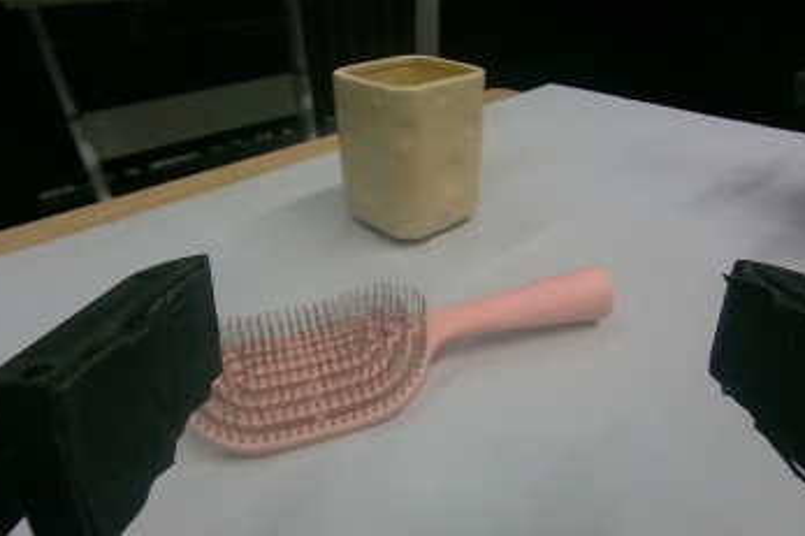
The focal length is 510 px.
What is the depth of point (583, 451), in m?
0.218
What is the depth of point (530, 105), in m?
0.644
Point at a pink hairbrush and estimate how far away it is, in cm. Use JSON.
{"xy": [367, 349], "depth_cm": 25.1}
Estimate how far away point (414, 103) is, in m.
0.305
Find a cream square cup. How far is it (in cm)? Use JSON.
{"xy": [409, 145], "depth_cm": 31.7}
